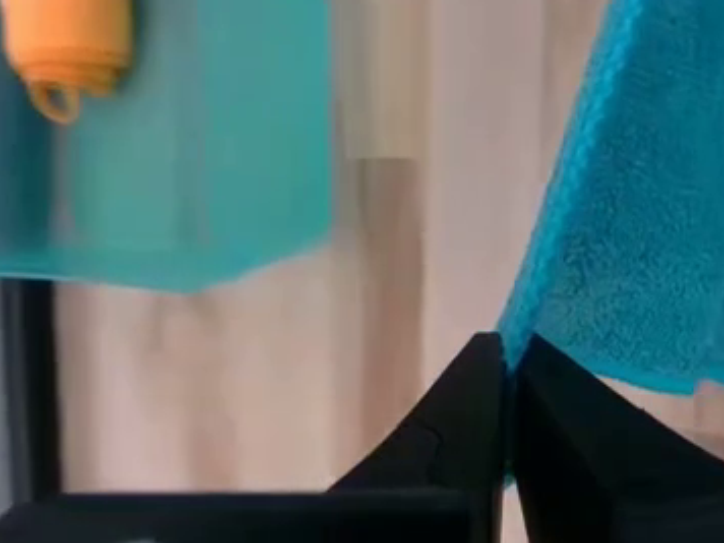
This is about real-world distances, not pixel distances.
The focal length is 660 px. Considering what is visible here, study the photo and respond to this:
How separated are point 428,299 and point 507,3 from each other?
107mm

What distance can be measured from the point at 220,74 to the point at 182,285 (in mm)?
97

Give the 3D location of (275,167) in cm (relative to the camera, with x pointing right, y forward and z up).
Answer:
(-3.4, 27.3, 4.3)

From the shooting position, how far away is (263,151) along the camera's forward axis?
27.6 cm

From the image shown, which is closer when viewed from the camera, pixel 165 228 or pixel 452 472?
pixel 452 472

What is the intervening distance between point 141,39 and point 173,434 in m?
0.185

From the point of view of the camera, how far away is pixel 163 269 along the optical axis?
12.54 inches

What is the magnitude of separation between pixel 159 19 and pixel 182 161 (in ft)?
0.210

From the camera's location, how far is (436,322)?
24.2cm

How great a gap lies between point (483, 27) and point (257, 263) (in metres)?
0.135

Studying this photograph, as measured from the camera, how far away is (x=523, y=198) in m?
0.216

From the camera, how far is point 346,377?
26.9 cm

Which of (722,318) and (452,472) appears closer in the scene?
(452,472)

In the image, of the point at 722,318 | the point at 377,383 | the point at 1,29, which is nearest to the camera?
the point at 722,318

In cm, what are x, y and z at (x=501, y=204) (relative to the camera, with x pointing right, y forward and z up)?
(4.8, 22.1, 2.3)

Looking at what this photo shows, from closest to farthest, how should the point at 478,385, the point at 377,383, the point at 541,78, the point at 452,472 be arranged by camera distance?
1. the point at 452,472
2. the point at 478,385
3. the point at 541,78
4. the point at 377,383

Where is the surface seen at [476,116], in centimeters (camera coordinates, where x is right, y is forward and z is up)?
(4.0, 22.2, 5.3)

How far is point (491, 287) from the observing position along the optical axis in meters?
0.228

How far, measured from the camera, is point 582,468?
63 mm

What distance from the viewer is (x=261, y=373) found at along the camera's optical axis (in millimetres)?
294

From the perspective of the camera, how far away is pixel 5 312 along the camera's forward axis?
360mm

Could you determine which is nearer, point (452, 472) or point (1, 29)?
point (452, 472)

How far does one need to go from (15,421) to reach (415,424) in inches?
13.95
